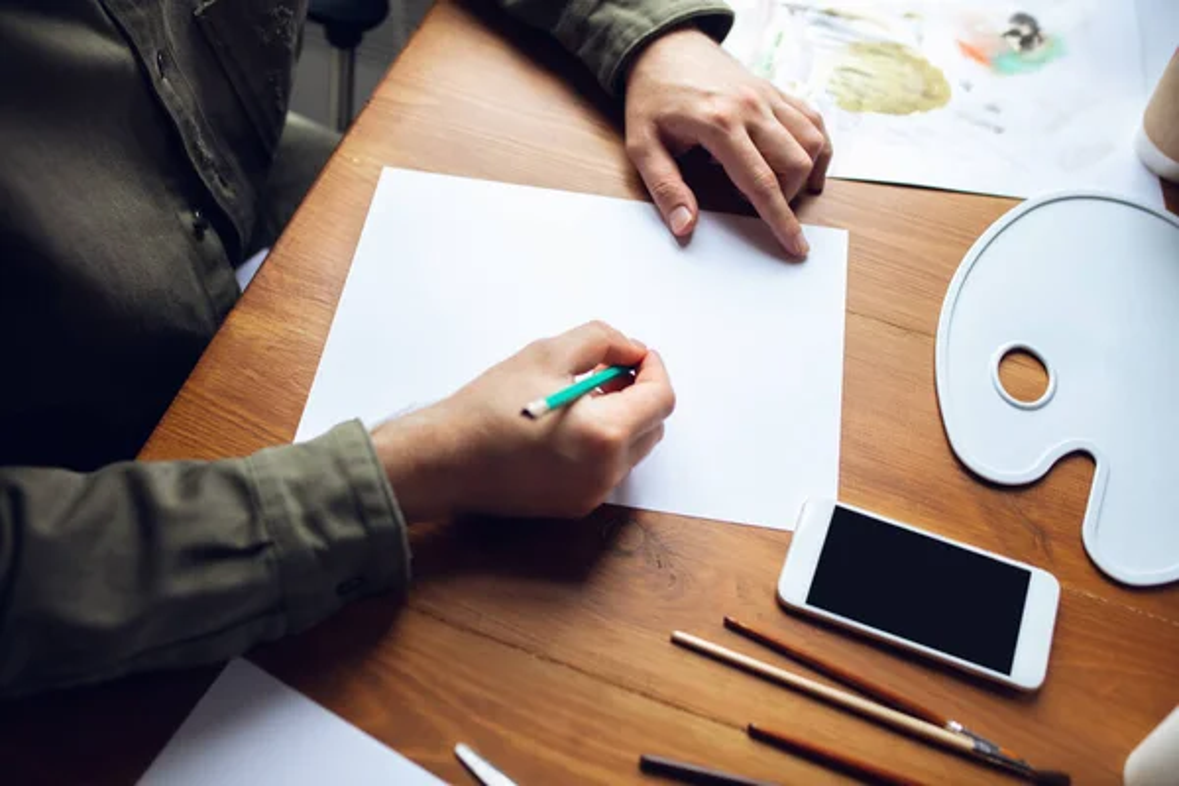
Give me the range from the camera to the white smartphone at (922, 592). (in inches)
Approximately 26.3in.

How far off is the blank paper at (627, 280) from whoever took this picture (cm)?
The blank paper at (627, 280) sits about 76.1cm away.

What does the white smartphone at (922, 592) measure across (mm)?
Just about 55mm.

